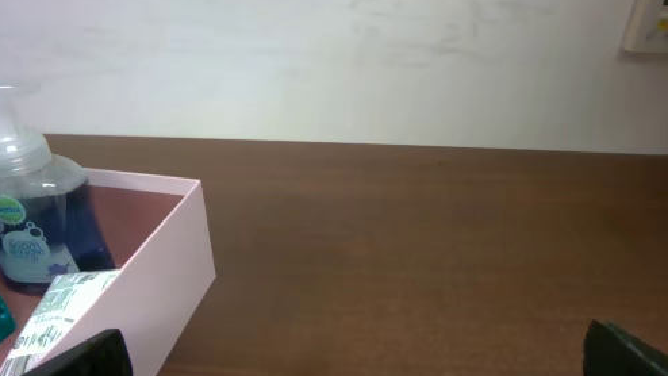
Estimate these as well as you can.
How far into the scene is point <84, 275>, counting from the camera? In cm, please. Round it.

29 centimeters

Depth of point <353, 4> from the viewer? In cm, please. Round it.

54 centimeters

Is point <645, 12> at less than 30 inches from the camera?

Yep

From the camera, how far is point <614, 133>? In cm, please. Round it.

60 centimeters

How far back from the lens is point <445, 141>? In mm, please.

621 millimeters

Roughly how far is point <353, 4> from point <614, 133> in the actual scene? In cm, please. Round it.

40 centimeters

